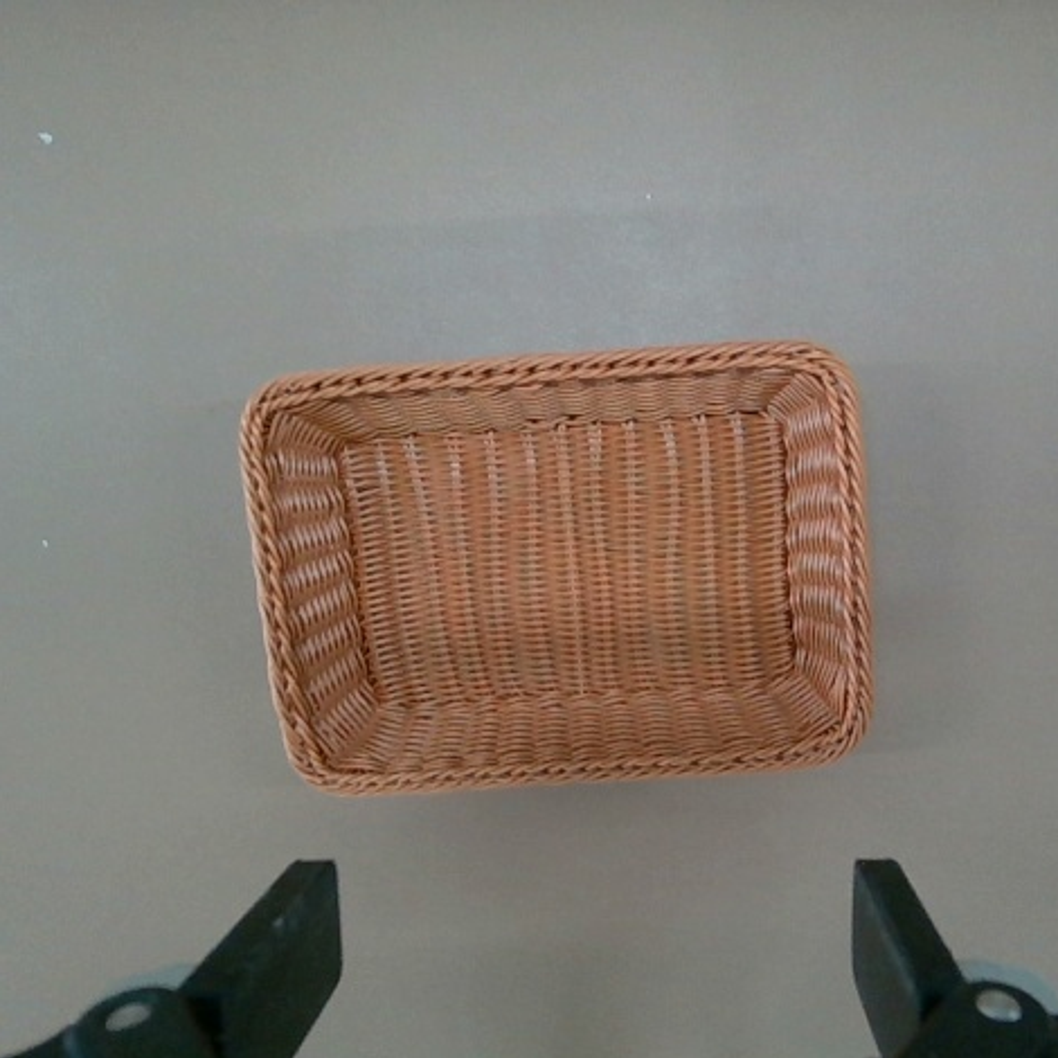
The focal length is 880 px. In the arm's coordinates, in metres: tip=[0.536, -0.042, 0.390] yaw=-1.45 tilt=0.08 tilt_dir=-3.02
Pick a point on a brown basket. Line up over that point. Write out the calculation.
Brown basket: pixel (543, 568)
Going straight down, the gripper lands at: (637, 547)
Offset right in the image ≈ -0.058 m
Offset up in the image ≈ -0.012 m
Image right, in the arm's axes = (cos(yaw), sin(yaw)) = (cos(-1.45), sin(-1.45)) = (0.121, -0.993)
Image up, in the arm's axes = (-sin(yaw), cos(yaw)) = (0.993, 0.121)
Move = offset right × image right + offset up × image up = -0.058 × (0.121, -0.993) + (-0.012) × (0.993, 0.121) = (-0.019, 0.056) m
Target = tip + move = (0.536, -0.042) + (-0.019, 0.056) = (0.517, 0.014) m
Distance to move = √((-0.019)² + 0.056²) = 0.059 m
Already lined up (within 0.02 m)? 0.059 ≥ 0.02, so no
